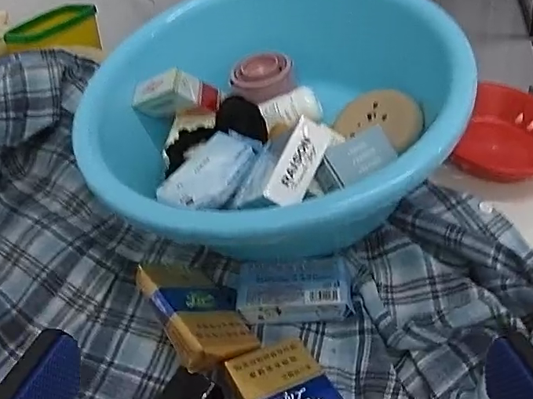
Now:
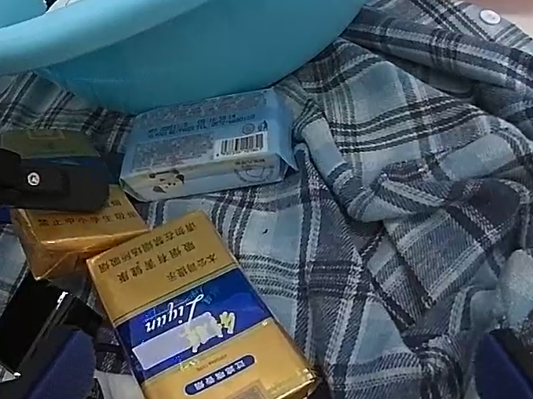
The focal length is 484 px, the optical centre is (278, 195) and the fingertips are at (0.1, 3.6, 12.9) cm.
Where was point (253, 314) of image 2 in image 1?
out of view
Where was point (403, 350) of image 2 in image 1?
out of view
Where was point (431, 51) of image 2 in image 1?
[444, 238]
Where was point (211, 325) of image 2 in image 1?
out of view
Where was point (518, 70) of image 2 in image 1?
[499, 256]
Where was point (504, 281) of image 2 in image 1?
[479, 386]
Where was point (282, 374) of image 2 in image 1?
out of view
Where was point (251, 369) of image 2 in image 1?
out of view
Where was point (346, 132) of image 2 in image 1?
[387, 290]
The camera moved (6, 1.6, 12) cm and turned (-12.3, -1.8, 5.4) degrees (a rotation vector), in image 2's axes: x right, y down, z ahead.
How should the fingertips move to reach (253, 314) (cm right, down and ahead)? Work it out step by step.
Match in image 1: out of view, so can't triangulate
Depth by eye: about 16.6 cm
Right of the camera = (x - centre x) * depth / focal length = (253 - 278) * 16.6 / 484 = -0.9 cm
Down from the camera = (y - centre y) * depth / focal length = (314 - 195) * 16.6 / 484 = 4.1 cm
Offset = (right, down, depth) - fingertips = (-0.9, 4.1, 16.6) - (0.1, 3.6, 12.9) = (-1.0, 0.5, 3.7) cm
Between the fingers? no
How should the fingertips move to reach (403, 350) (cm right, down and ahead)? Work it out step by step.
Match in image 1: out of view, so can't triangulate
Depth by eye: about 14.6 cm
Right of the camera: about 4.0 cm
Down from the camera: about 5.0 cm
Offset = (right, down, depth) - fingertips = (4.0, 5.0, 14.6) - (0.1, 3.6, 12.9) = (3.9, 1.4, 1.7) cm
Between the fingers? maybe
